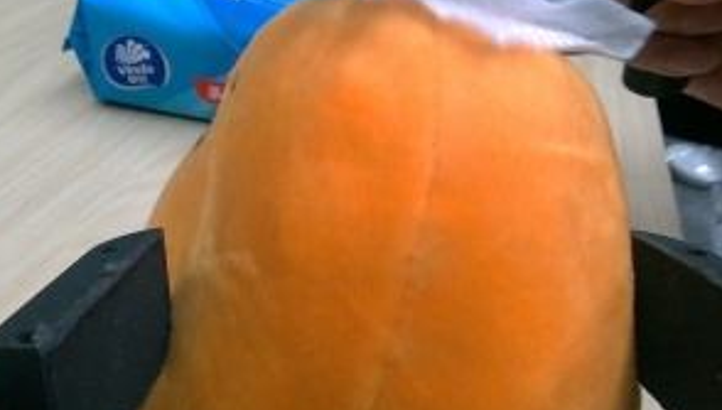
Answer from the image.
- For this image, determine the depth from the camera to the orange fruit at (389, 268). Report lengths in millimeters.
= 73
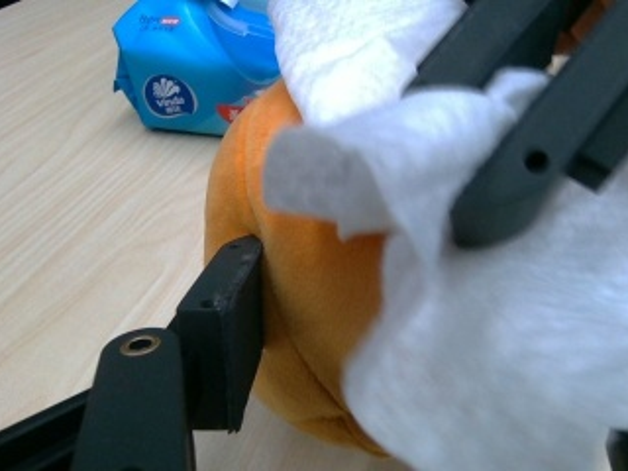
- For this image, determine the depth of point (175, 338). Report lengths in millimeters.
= 74
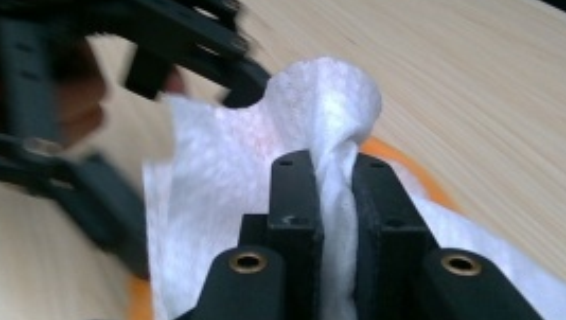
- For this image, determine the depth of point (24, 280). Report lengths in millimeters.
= 227
